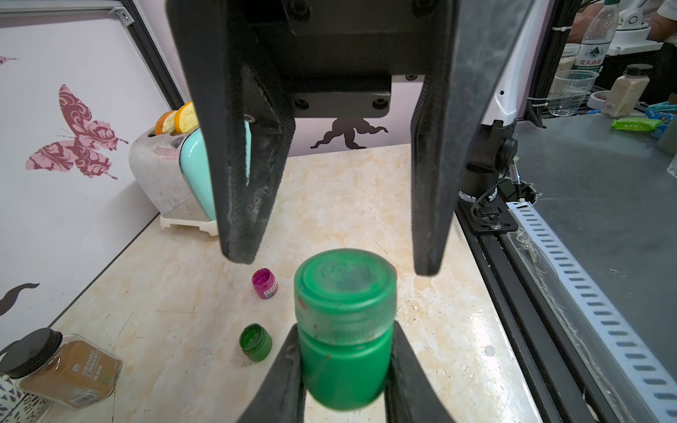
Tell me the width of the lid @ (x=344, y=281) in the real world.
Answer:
roughly 0.03 m
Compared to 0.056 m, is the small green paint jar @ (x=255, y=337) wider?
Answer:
no
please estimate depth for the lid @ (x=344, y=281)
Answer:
roughly 0.07 m
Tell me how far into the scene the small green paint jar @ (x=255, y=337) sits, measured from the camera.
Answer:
roughly 0.31 m
